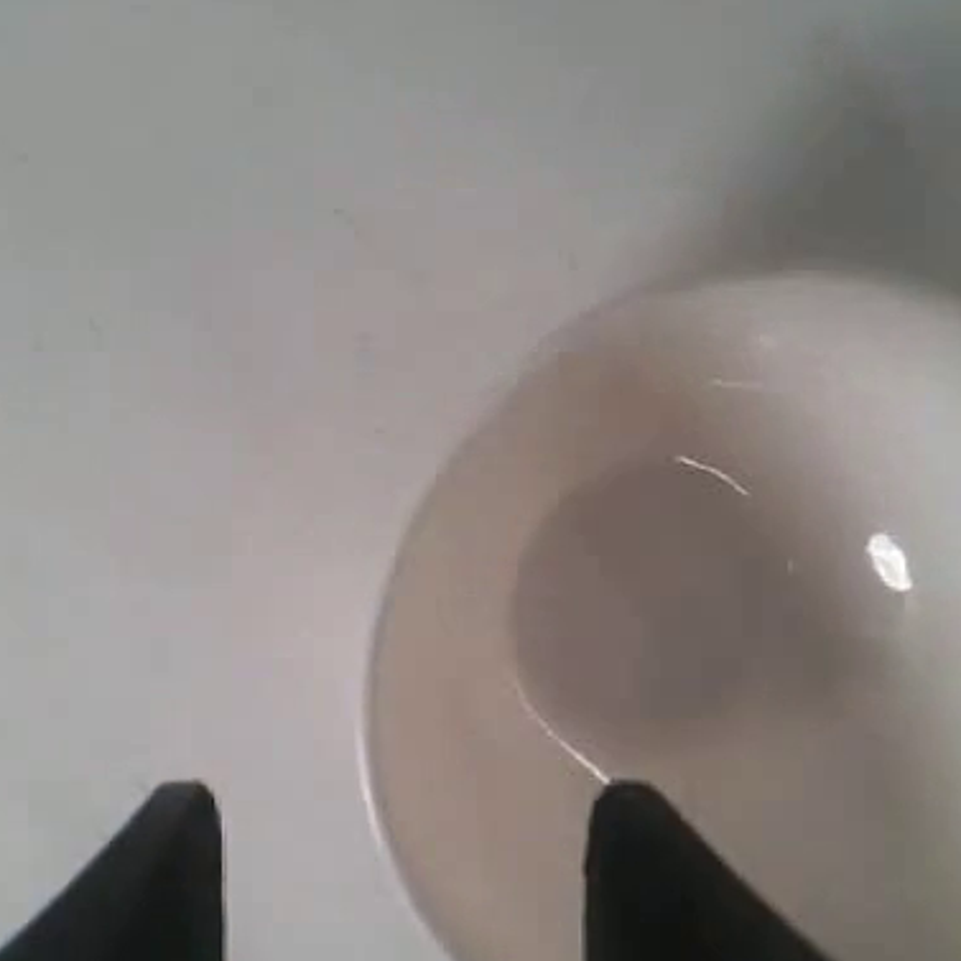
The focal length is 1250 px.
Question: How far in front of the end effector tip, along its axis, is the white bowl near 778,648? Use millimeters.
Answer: Approximately 93 millimeters.

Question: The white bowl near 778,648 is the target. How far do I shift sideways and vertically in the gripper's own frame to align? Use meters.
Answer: Aligning the claw with the white bowl near 778,648 in the tool frame takes 0.064 meters to the right and 0.021 meters down.

